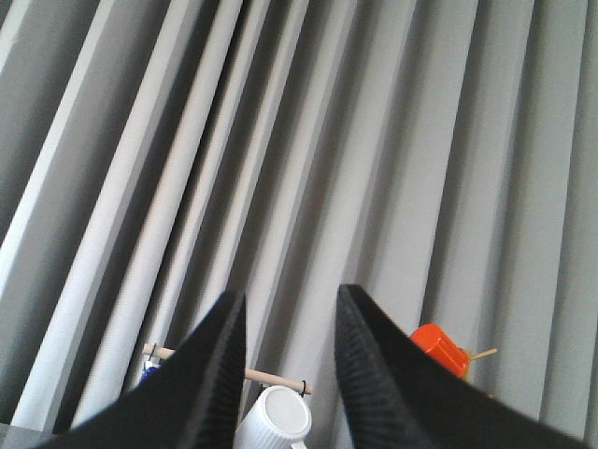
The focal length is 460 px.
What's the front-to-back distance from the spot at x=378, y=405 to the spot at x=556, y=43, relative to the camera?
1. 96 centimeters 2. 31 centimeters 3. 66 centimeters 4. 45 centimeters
1
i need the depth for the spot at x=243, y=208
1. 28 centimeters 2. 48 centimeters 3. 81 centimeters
3
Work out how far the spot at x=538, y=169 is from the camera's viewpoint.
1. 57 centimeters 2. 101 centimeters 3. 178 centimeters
2
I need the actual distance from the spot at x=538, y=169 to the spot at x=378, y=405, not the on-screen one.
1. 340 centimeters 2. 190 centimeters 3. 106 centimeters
3
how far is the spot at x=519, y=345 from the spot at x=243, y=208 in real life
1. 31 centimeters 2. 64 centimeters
2
